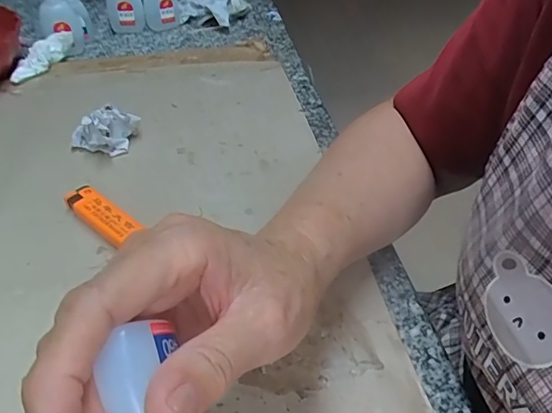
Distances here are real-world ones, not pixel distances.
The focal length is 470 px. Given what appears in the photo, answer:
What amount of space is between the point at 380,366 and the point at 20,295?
0.231 metres

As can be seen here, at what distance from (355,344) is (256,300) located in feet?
0.418

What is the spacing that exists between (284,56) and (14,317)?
420mm

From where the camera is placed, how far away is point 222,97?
1.636 ft

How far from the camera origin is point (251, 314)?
16.7cm

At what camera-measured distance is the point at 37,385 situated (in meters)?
0.127

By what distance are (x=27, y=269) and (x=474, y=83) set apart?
31.5 cm

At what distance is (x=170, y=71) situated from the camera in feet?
1.729

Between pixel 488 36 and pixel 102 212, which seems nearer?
pixel 488 36

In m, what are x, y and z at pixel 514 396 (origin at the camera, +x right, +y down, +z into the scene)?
(0.104, 0.083, 0.207)

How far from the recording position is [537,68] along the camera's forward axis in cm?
23.8

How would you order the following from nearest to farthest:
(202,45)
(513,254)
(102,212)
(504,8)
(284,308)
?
(284,308) < (513,254) < (504,8) < (102,212) < (202,45)

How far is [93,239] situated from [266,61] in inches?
12.88

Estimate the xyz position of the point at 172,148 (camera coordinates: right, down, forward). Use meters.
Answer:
(-0.092, -0.051, 0.422)

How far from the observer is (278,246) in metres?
0.201

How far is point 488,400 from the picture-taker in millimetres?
239

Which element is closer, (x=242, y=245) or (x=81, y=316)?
(x=81, y=316)

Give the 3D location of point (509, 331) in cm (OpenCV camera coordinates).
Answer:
(10.4, 5.6, 21.1)

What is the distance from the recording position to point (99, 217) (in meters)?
0.342

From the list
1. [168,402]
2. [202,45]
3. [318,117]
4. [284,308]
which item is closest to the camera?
[168,402]

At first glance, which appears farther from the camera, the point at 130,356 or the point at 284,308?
the point at 284,308

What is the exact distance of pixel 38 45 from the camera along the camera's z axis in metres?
0.559

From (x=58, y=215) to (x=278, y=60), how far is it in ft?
1.077
